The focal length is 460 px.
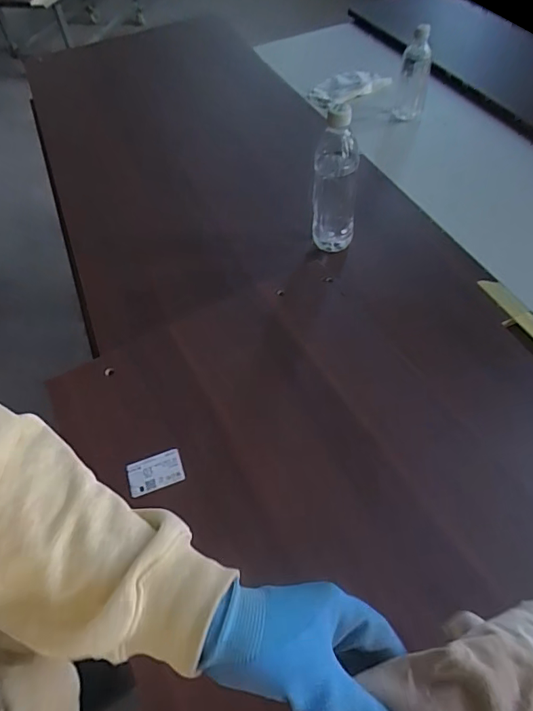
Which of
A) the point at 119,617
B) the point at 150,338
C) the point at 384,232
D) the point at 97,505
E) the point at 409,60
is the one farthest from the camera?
the point at 409,60

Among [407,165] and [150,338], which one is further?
[407,165]

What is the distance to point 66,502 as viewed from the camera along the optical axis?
0.947 ft

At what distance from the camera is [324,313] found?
0.69m

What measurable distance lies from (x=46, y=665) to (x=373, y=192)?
2.724ft

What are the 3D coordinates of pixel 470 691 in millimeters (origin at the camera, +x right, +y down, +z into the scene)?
(121, 200, 274)

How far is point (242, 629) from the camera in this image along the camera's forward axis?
0.874 feet

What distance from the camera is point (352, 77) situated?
50.56 inches

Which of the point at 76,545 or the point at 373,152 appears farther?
the point at 373,152

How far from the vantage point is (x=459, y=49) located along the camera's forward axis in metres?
1.08

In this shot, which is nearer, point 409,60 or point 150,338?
point 150,338

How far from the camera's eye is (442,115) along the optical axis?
43.01 inches

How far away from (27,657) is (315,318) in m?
0.51

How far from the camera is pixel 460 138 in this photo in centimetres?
110.5

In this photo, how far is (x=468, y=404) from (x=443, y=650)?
370 mm

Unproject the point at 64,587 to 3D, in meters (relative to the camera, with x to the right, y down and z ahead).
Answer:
(-0.121, 0.139, 0.276)

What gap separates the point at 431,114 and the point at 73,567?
3.898 ft

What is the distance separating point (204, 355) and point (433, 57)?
0.92 meters

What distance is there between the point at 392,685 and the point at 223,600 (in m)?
0.12

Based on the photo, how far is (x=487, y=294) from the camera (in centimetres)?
69.9

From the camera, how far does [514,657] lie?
287mm

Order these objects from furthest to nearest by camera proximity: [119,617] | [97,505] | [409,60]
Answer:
[409,60]
[97,505]
[119,617]

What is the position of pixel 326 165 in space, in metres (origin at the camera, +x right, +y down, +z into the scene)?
(0.088, -0.277, 0.671)
